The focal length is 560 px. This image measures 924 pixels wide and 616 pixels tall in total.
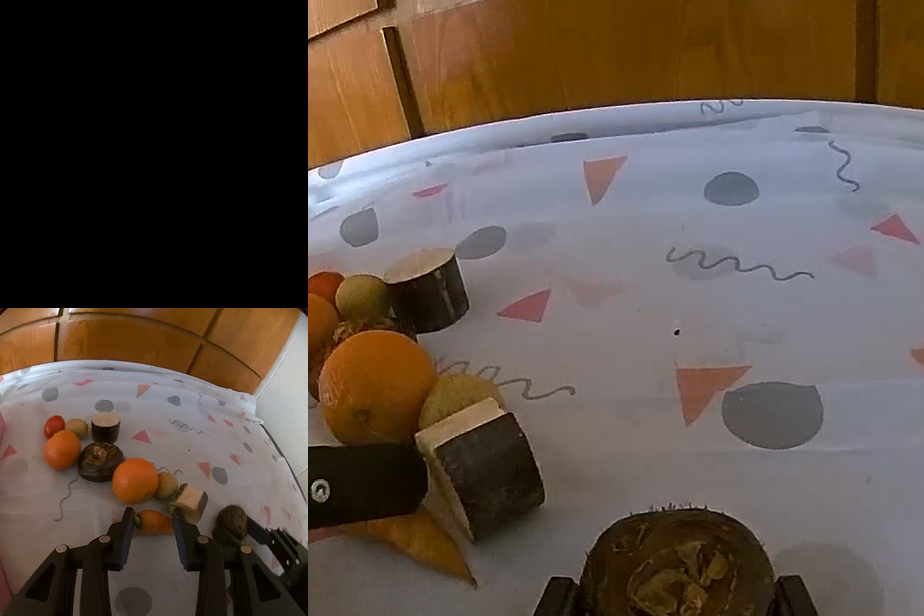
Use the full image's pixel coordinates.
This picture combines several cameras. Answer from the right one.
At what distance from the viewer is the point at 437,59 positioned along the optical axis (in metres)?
0.442

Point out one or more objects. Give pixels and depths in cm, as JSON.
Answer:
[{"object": "dark brown hairy fruit", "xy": [677, 609], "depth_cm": 9.1}]

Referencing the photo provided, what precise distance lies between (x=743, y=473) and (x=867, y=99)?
392 millimetres

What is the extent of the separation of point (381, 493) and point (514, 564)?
0.127ft

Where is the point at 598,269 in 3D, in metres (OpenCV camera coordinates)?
(-0.008, -0.018, 0.257)

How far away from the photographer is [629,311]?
22.2 centimetres

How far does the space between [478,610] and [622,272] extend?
0.538 ft

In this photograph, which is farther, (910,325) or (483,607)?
(910,325)

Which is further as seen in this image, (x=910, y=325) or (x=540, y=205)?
(x=540, y=205)

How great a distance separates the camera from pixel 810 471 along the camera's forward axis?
5.45 inches

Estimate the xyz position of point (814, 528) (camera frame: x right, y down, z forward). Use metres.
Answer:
(0.049, 0.053, 0.123)

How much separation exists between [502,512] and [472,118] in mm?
418

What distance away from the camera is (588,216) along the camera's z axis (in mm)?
306

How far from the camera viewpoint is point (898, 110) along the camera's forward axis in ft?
1.287

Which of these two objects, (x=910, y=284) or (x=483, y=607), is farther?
(x=910, y=284)

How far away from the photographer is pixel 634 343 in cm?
20.2

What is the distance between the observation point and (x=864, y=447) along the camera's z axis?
0.467ft

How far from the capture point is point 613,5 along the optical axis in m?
0.406
